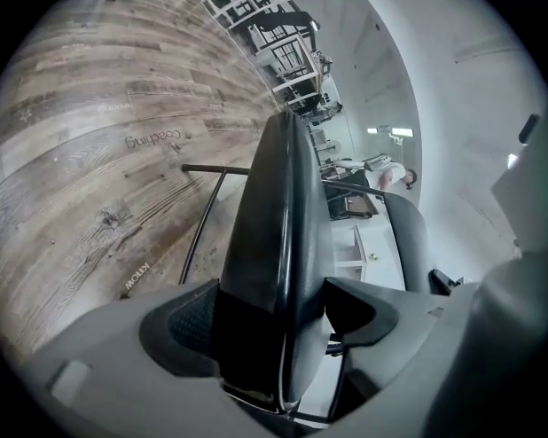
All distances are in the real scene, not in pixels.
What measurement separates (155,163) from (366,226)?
10.536 feet

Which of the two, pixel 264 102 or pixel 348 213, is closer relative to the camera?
pixel 264 102

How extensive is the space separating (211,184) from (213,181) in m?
0.021

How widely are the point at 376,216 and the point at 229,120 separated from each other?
10.638 feet

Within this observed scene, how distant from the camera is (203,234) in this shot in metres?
0.461

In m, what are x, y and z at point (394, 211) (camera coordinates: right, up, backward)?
(0.412, 0.024, -0.369)

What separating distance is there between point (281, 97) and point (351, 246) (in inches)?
128.41

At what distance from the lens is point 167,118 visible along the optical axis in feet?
1.096

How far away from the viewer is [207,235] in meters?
0.473

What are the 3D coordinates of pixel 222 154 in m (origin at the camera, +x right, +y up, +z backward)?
(-0.254, 0.315, -0.591)

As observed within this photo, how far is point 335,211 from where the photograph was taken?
273.0 cm

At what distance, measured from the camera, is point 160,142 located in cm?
32.3

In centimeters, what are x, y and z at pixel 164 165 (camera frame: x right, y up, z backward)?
(-35.5, 17.3, -34.2)

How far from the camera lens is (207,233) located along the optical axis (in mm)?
474

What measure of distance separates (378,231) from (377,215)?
16.60 inches

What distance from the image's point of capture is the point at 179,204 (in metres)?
0.388

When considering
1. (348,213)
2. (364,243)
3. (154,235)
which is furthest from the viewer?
(348,213)

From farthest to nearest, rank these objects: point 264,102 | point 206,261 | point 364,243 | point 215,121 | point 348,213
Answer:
point 348,213
point 364,243
point 264,102
point 215,121
point 206,261

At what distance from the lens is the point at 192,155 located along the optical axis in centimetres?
44.5

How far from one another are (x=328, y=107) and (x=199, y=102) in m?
5.154

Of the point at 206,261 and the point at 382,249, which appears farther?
the point at 382,249

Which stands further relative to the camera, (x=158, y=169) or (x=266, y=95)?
(x=266, y=95)

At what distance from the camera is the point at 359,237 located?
183.1 cm
